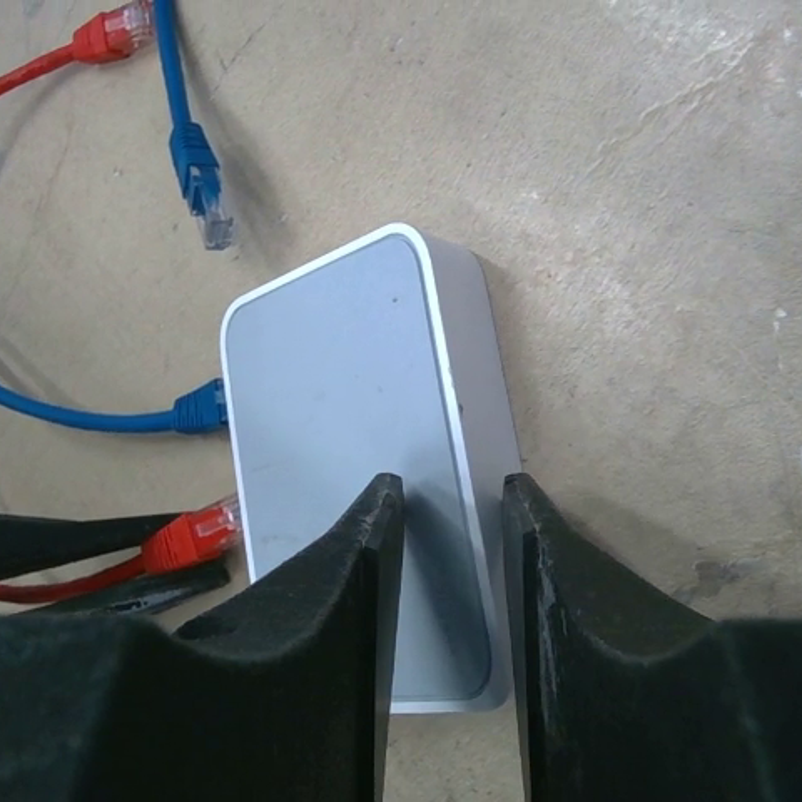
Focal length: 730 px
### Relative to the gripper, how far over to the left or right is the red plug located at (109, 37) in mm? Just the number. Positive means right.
-120

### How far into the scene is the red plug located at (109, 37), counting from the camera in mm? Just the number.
250

